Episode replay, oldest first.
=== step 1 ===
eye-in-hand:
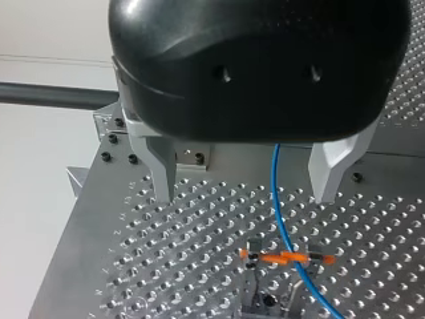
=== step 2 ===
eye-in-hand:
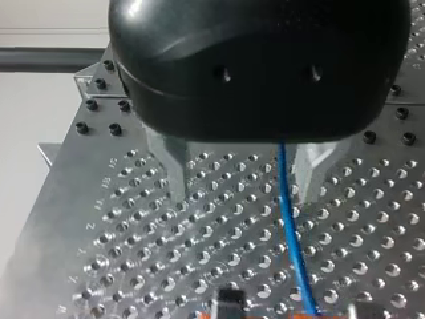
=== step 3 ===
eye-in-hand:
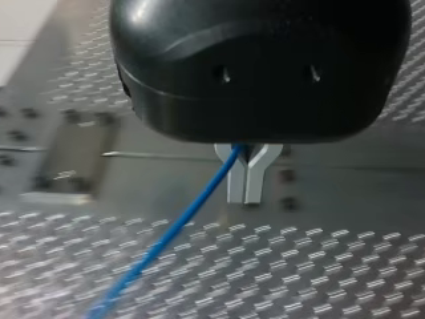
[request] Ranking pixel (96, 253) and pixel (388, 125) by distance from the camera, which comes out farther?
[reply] pixel (388, 125)
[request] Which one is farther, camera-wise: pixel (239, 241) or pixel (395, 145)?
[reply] pixel (395, 145)
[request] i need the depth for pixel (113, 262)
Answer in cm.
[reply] roughly 28.6 centimeters
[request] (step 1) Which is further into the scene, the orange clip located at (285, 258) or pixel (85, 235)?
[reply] pixel (85, 235)
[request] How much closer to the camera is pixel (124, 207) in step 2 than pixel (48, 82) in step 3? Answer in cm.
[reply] 12.7 centimeters
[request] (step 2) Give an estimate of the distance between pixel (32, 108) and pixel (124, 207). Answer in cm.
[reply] roughly 132.2 centimeters
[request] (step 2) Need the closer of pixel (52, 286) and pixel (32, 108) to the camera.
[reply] pixel (52, 286)
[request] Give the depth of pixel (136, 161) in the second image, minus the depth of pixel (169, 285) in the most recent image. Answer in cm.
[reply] 5.0 centimeters
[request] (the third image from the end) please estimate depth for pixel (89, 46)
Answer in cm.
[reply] roughly 176.7 centimeters
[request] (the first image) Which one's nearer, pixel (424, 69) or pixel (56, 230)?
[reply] pixel (424, 69)
